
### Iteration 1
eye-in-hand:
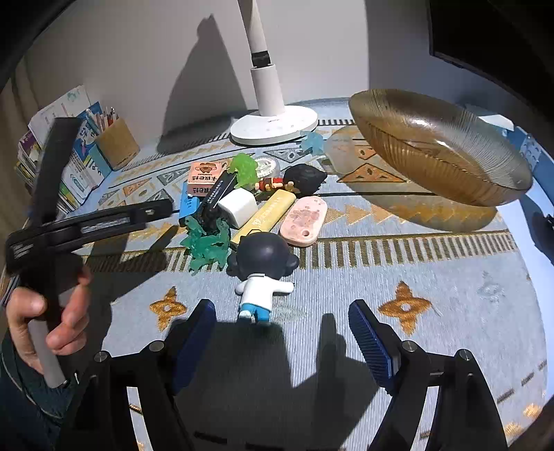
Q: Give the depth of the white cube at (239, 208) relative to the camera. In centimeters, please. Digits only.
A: 19.3
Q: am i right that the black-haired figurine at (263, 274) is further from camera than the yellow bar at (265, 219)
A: no
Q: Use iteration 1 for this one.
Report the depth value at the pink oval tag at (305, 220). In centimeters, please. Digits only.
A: 18.5

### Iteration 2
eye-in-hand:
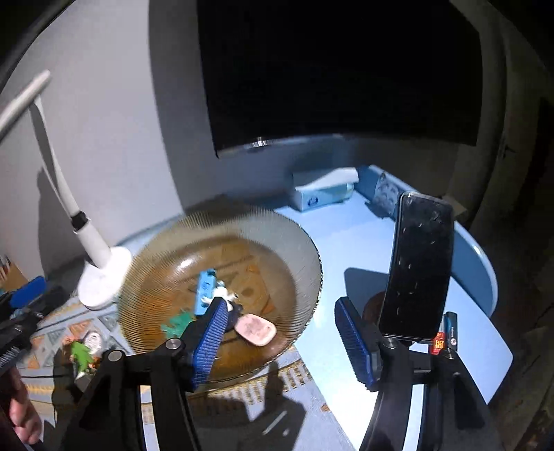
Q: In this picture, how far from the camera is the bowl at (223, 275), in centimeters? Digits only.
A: 33.1
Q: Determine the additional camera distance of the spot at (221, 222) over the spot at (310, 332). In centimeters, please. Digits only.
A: 9.4
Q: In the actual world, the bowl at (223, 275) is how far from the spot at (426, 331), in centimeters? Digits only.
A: 29.7

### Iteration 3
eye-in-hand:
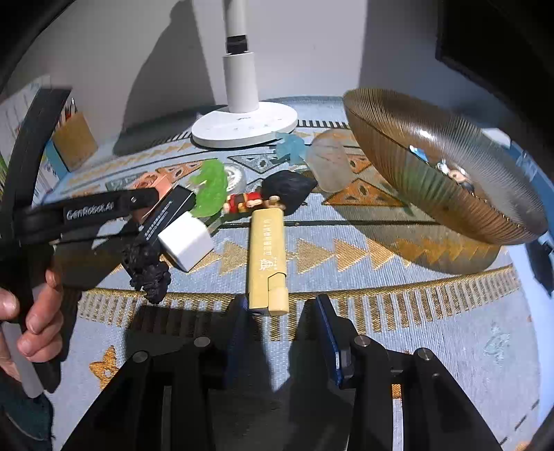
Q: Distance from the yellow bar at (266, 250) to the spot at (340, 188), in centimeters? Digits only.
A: 10.0
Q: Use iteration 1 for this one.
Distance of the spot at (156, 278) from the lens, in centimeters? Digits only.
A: 19.0
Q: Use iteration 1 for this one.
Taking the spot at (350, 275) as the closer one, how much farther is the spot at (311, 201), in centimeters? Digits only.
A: 4.0

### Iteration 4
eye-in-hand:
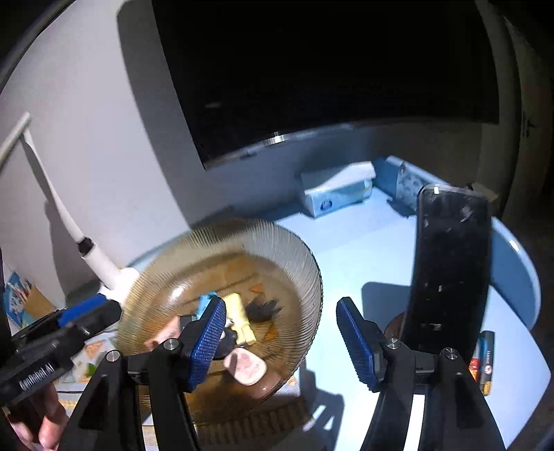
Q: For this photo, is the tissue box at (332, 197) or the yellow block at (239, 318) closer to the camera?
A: yellow block
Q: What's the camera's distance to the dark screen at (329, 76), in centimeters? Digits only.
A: 22.3
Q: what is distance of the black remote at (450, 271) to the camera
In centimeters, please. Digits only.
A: 12.8
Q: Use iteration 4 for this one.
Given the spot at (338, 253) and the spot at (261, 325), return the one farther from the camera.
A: spot at (338, 253)
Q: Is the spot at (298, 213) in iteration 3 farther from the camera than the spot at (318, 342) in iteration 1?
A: yes
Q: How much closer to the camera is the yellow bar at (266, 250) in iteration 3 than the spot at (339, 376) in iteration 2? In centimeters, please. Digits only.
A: 7.3
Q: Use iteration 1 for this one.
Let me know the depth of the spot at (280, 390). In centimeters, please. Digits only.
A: 11.9
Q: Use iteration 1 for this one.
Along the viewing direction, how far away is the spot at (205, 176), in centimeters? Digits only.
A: 23.5
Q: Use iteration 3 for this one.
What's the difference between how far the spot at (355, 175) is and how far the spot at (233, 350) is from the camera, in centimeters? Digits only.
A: 12.8
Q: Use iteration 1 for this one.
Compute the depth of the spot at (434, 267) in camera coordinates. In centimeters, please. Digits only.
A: 14.8
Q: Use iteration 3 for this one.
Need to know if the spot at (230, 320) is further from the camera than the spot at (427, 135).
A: no
